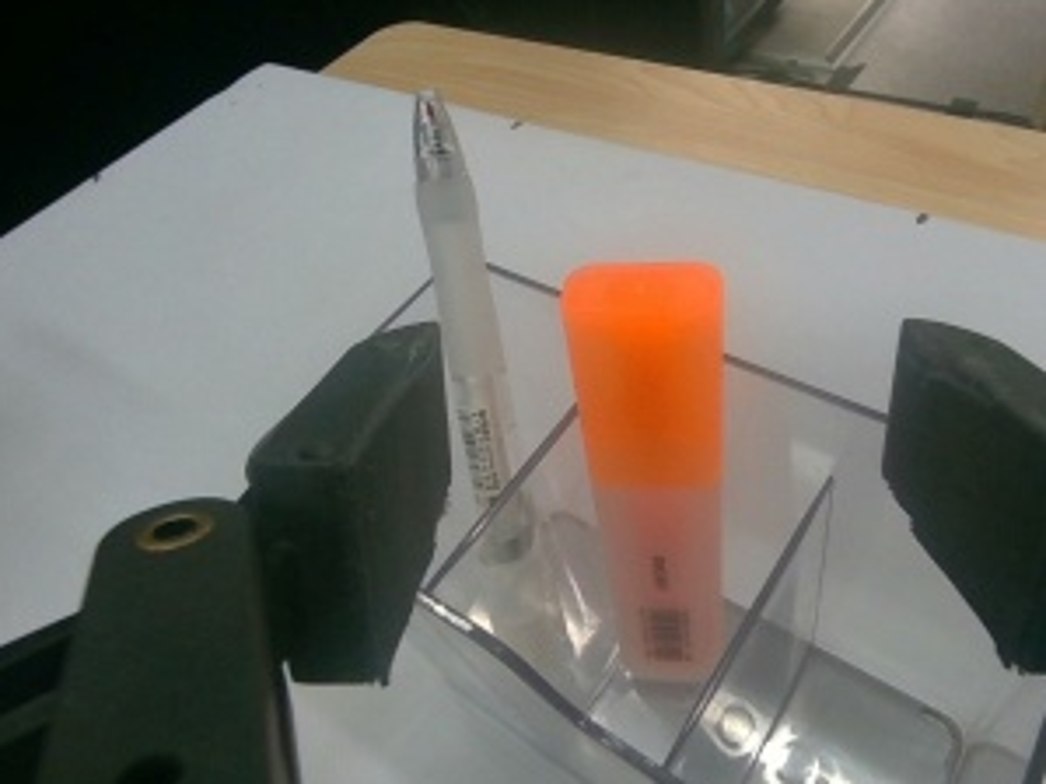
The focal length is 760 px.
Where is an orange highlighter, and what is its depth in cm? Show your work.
Pixel: (645, 435)
Edges: (589, 470), (722, 470)
Apparent span = 722 - 589 = 133 px
Real span: about 2.3 cm
Depth = focal length * real span / apparent span = 760 * 2.3 / 133 = 13.1 cm
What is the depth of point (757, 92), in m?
0.405
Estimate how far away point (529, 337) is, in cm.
15.9
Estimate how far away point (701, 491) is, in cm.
13.6
